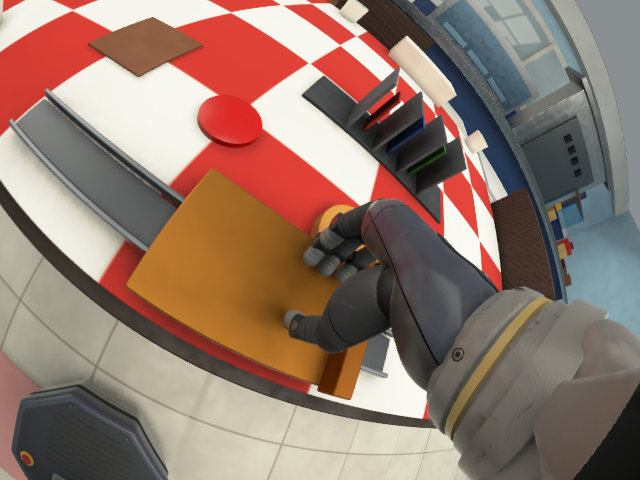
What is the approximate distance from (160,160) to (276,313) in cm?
17.9

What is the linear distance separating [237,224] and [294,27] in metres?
0.563

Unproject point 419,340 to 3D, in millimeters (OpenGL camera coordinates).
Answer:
(31, -32, -70)

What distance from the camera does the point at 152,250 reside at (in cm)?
14.5

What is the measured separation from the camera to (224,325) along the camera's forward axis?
0.159 m

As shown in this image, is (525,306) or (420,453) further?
(420,453)

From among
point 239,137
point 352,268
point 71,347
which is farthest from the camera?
point 71,347

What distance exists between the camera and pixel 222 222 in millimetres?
183

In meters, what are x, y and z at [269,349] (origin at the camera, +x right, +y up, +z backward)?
(-0.038, -0.082, -0.172)

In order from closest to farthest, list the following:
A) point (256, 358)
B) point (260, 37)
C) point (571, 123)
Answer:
point (256, 358) < point (260, 37) < point (571, 123)

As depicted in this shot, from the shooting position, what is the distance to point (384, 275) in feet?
0.324

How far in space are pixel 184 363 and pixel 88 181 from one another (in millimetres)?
831

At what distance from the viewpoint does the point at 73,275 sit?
14.8 centimetres

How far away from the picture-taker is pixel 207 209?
0.179 metres

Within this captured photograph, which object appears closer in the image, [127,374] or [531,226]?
[127,374]

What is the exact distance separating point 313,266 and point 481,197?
0.883m

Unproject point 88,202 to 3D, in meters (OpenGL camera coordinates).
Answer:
(-0.180, 0.029, -0.133)

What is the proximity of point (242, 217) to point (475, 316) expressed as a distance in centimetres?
17.7

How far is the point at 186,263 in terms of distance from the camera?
0.157 metres

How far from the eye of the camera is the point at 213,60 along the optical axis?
27.2 centimetres

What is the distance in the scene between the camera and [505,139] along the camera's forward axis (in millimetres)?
1800

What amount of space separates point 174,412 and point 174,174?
901 millimetres

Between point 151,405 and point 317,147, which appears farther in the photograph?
point 151,405
